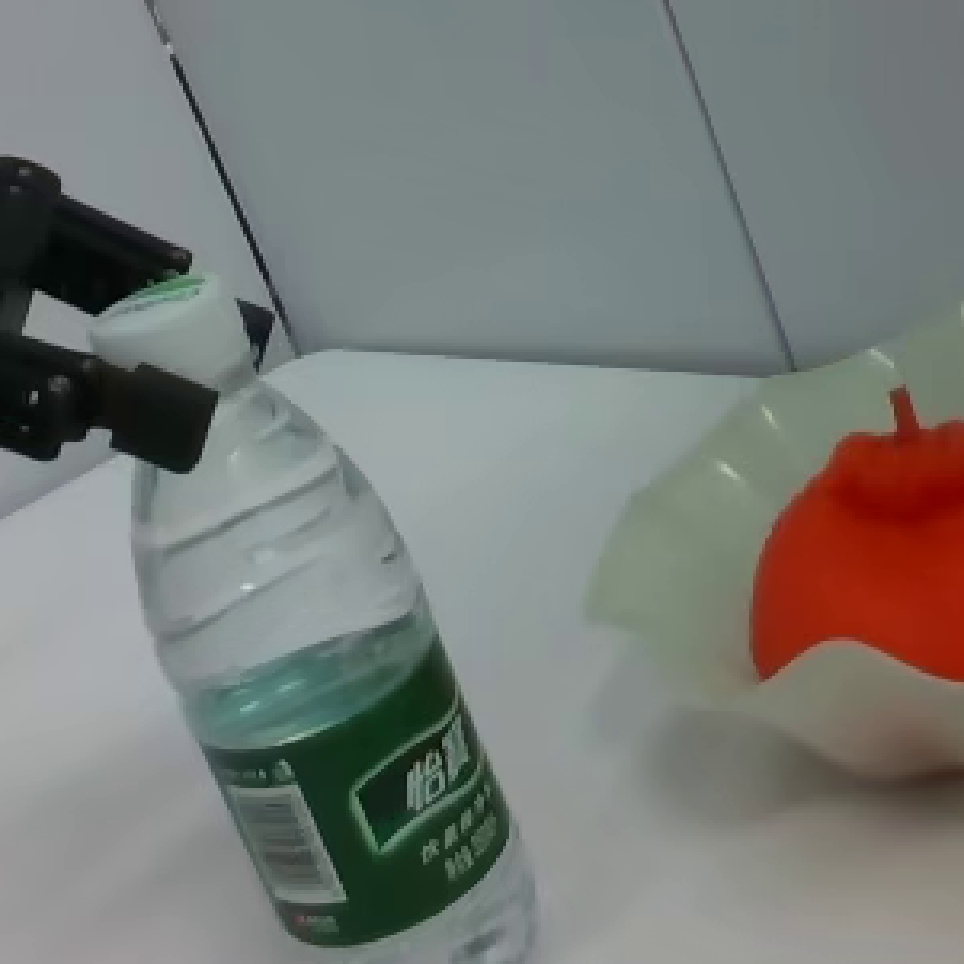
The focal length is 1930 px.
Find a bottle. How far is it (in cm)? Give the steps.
Position in the image: (321, 699)
Edge pixels: (180, 704), (428, 601)
Apparent size = sqrt((428 - 180)**2 + (704 - 601)**2) = 269 px
Real size ~ 5.9 cm
Depth = focal length * real size / apparent size = 1930 * 5.9 / 269 = 42.3 cm
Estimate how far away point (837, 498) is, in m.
0.492
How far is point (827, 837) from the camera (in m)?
0.469
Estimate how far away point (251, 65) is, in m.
1.004
